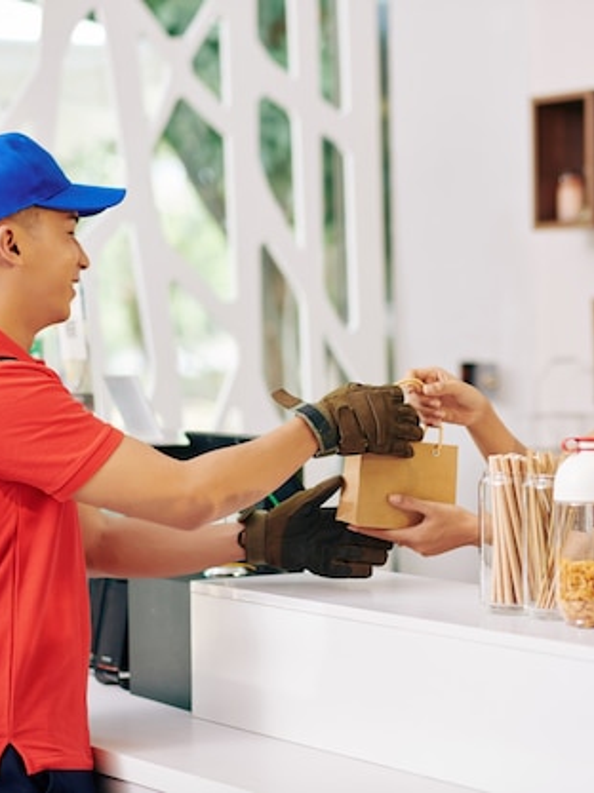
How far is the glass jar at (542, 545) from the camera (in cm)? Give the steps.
Edges: (540, 453), (539, 616)
Physical size ≈ 20.0 cm
Apparent size = √((540 − 539)² + (616 − 453)²) = 163 px
Focal length ≈ 2550 px
Distance = focal length × physical size / apparent size = 2550 × 20.0 / 163 = 312.9 cm
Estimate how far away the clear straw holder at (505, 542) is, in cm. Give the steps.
Edges: (502, 454), (500, 611)
Physical size ≈ 19.3 cm
Apparent size = √((502 − 500)² + (611 − 454)²) = 157 px
Distance = focal length × physical size / apparent size = 2550 × 19.3 / 157 = 313.5 cm
